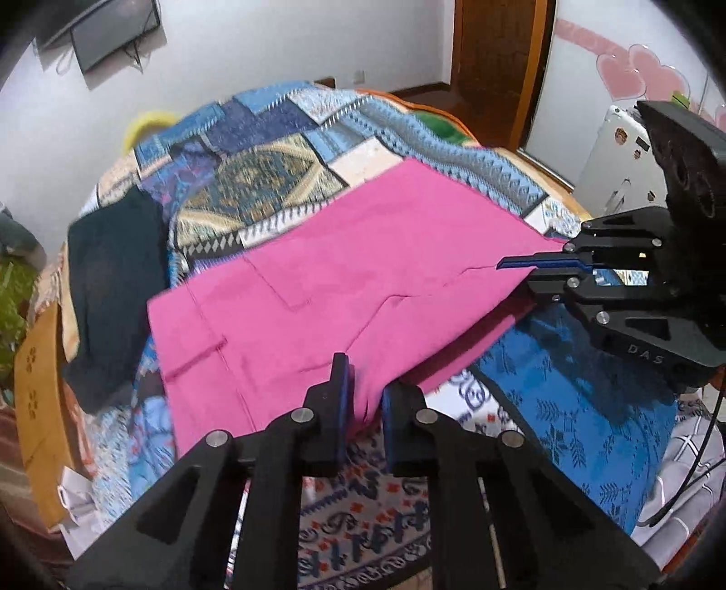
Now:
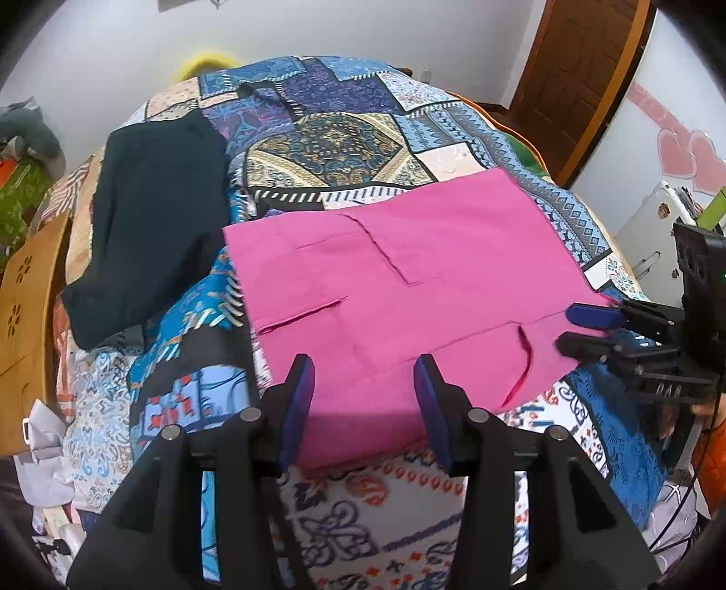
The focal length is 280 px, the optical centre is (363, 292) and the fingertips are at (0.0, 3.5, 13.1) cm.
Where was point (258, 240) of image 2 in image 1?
[171, 304]
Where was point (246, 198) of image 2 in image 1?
[179, 257]
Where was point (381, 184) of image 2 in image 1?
[291, 207]
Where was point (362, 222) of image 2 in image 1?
[255, 261]
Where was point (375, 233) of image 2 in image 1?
[267, 268]
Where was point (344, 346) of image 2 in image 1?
[231, 377]
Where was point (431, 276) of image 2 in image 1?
[316, 293]
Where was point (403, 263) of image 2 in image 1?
[287, 290]
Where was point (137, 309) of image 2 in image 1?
[119, 372]
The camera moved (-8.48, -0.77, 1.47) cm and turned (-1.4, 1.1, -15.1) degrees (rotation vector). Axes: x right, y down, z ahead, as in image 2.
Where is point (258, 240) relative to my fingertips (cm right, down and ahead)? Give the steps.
Same point in image 1: (171, 304)
Lens distortion: too large to triangulate
Estimated depth ≈ 18.0 cm
Right of the camera ≈ -7.2 cm
Down from the camera ≈ -3.6 cm
From the fingertips = (right, down, depth) - fingertips = (-7.2, -3.6, 18.0) - (0.0, 3.5, 13.1) = (-7.2, -7.1, 4.9) cm
Between the fingers? no
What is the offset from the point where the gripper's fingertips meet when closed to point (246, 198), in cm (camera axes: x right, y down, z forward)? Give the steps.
Same point in image 1: (179, 257)
Lens distortion: too large to triangulate
Estimated depth ≈ 26.1 cm
Right of the camera ≈ -12.3 cm
Down from the camera ≈ -9.8 cm
From the fingertips = (right, down, depth) - fingertips = (-12.3, -9.8, 26.1) - (0.0, 3.5, 13.1) = (-12.3, -13.3, 13.0) cm
Between the fingers? no
